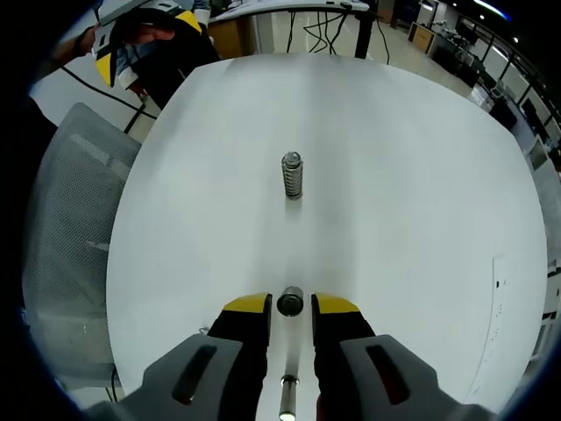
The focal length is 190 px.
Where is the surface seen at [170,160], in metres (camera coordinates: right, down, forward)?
(-0.157, -0.072, 0.207)

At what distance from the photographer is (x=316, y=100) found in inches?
9.03

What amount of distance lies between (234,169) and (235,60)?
327mm

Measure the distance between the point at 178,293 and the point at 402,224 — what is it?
0.239 metres

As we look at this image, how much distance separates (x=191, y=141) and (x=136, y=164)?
4.29 inches

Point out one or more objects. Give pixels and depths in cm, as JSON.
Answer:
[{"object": "held pin", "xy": [289, 303], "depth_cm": 9.4}]

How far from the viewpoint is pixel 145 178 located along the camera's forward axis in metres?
0.201

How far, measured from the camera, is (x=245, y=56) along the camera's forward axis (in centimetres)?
30.5

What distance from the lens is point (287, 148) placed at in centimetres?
20.0

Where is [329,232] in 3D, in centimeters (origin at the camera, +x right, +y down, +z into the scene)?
(3.8, 1.7, 16.7)

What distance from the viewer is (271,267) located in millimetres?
159

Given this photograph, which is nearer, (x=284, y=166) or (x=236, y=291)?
(x=284, y=166)

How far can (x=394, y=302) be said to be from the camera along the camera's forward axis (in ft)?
0.461

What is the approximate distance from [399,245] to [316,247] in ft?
0.277

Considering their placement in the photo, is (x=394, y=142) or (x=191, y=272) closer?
(x=191, y=272)

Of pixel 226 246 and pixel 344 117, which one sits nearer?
pixel 226 246

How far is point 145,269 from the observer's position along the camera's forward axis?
0.160 m

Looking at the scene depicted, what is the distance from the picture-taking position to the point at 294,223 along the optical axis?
171mm
